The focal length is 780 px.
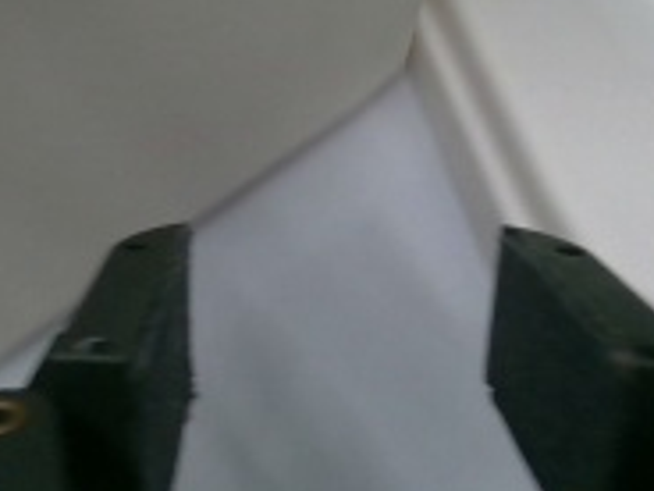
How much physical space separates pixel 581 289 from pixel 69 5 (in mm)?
75

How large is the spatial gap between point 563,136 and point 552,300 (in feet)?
0.298

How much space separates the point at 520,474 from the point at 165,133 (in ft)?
0.318

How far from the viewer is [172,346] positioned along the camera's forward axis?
0.086 meters

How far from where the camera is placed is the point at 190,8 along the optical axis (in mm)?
122

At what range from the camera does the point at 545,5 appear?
0.621 feet

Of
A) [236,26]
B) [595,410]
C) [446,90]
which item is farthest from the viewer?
[446,90]

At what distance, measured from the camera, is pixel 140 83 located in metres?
0.125

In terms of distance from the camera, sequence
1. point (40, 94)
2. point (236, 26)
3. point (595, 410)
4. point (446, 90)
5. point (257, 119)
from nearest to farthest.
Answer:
point (595, 410) < point (40, 94) < point (236, 26) < point (257, 119) < point (446, 90)

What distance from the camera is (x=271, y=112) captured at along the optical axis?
0.538 feet

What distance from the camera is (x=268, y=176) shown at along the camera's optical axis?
0.616 feet

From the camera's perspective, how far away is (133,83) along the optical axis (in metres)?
0.124

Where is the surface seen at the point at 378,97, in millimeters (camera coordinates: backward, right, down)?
(-202, 13, -38)

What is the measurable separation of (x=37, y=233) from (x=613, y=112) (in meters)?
0.123

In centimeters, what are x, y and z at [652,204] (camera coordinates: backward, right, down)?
(-16.0, 6.5, -0.8)

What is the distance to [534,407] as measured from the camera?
9.1 cm

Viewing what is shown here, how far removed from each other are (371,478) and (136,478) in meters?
0.091

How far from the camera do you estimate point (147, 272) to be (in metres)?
0.086

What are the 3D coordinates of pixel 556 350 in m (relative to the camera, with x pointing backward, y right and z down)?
(-0.085, 0.024, 0.011)

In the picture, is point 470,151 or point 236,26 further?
point 470,151

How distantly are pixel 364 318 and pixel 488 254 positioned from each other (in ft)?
0.105
